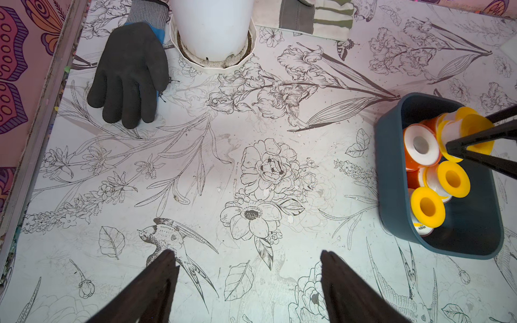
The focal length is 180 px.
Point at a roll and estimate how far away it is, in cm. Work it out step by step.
Location: (422, 154)
Edges: (420, 124), (424, 166)
Apparent span = sqrt((424 - 420)^2 + (166 - 124)^2) = 42 px
Actual span: about 7.1 cm
Distance = focal length * actual span / apparent span = 180 * 7.1 / 42 = 30.4 cm
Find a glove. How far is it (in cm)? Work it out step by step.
Location: (131, 73)
Edges: (104, 50), (168, 75)
Apparent span = sqrt((168 - 104)^2 + (75 - 50)^2) = 69 px
Actual span: about 11.4 cm
Distance = focal length * actual span / apparent span = 180 * 11.4 / 69 = 29.7 cm
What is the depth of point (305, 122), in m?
0.351
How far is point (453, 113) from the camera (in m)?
0.307
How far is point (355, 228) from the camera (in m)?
0.314
